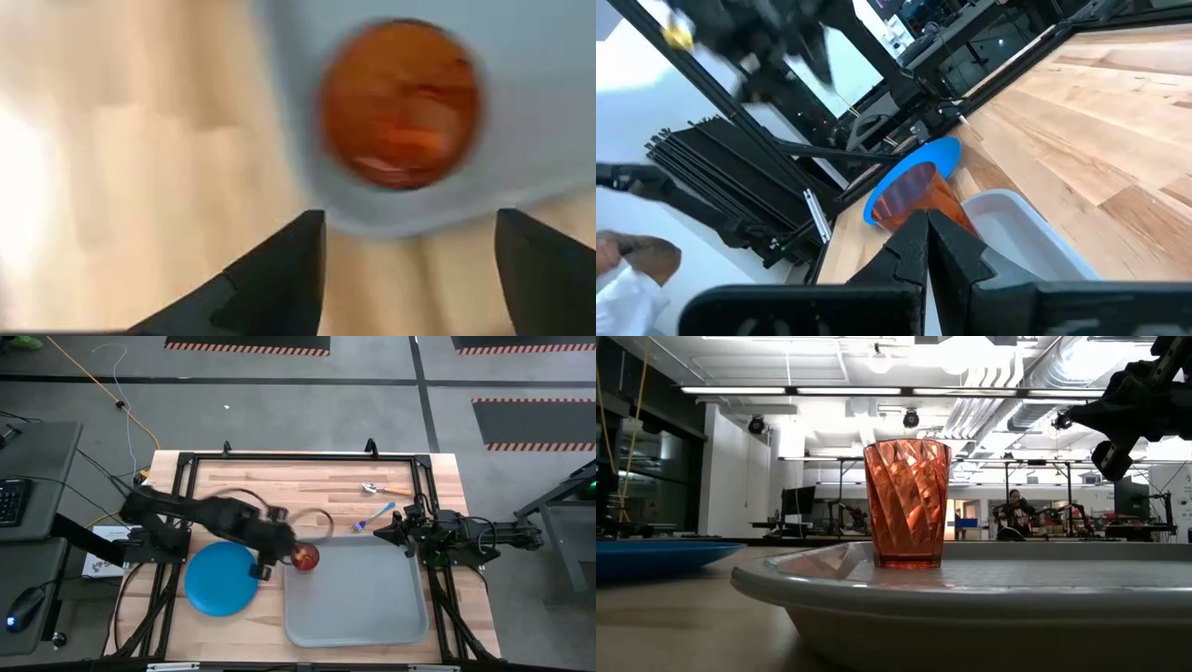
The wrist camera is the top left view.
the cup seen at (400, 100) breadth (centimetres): 8.8
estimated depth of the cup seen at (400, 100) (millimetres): 267
